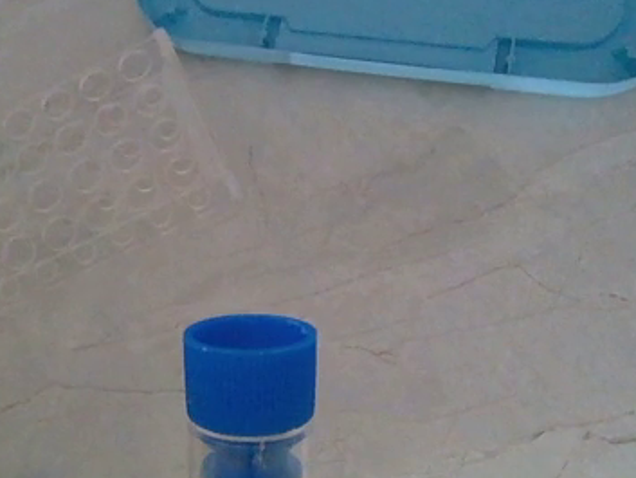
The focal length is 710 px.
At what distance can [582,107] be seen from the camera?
320 mm

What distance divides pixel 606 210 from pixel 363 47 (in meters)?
0.12

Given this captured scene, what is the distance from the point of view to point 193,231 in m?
0.31

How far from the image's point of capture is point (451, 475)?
10.81 inches

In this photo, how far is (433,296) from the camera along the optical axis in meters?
0.30

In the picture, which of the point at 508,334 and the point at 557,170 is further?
the point at 557,170

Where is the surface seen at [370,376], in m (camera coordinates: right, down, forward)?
(0.021, 0.055, 0.288)

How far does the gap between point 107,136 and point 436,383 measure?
185 mm

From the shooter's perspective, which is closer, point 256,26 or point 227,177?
point 227,177

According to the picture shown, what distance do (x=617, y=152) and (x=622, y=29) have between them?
55 mm

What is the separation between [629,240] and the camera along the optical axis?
0.30 metres

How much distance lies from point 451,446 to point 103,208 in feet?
0.59

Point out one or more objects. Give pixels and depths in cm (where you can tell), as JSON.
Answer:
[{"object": "table", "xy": [604, 307], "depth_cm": 29.2}, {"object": "thin clear tube", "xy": [249, 379]}, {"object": "clear tray", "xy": [72, 172]}]

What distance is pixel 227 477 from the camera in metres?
0.08

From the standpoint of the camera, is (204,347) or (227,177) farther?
(227,177)

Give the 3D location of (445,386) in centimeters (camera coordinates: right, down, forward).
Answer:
(5.0, 5.9, 28.5)

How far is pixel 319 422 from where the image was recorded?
28.3 cm

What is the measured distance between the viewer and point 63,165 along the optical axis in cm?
32.3
